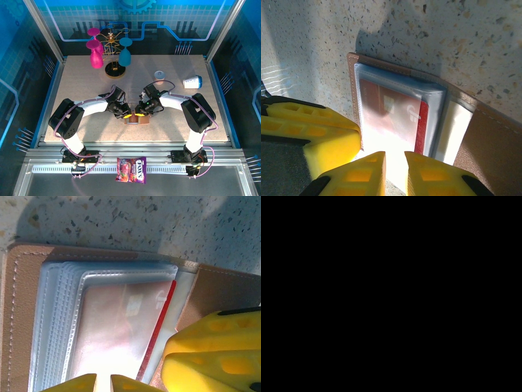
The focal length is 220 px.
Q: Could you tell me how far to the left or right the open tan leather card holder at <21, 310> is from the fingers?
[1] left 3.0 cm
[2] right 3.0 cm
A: [1] left 3.0 cm
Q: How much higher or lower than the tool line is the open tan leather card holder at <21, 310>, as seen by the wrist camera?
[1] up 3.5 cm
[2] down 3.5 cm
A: [1] up 3.5 cm
